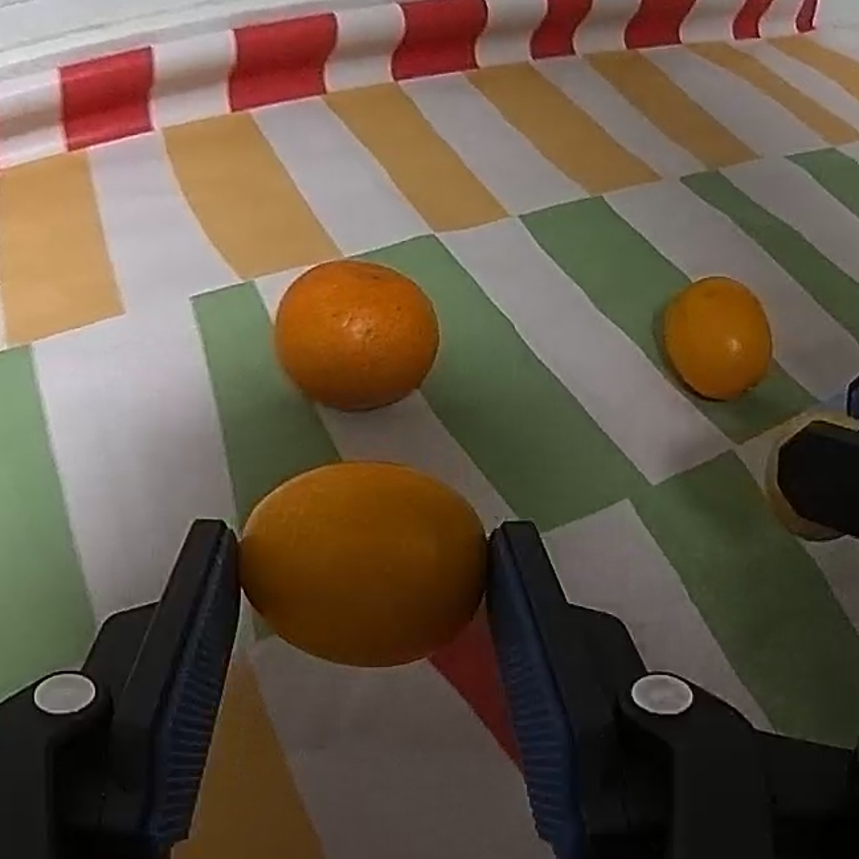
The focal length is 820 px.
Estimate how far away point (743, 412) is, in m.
0.218
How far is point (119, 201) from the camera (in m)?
0.287
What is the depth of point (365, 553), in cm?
11.1
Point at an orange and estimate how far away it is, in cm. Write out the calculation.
Location: (352, 323)
Edges: (274, 335), (438, 335)
Apparent span = 438 - 274 = 164 px
Real span ≈ 4.2 cm
Distance from the camera = focal length · real span / apparent span = 820 · 4.2 / 164 = 21.0 cm
